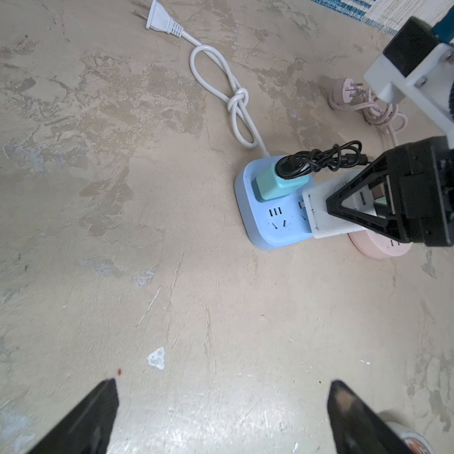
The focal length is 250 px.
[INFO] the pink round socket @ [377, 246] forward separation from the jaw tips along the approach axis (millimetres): 215
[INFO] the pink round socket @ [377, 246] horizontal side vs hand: right
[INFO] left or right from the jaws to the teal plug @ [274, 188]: right
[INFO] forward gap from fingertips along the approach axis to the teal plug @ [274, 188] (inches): 7.1
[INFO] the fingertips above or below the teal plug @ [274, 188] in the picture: below
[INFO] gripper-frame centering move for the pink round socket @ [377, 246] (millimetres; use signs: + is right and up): 204, -89
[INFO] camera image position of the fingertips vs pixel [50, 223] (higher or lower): lower
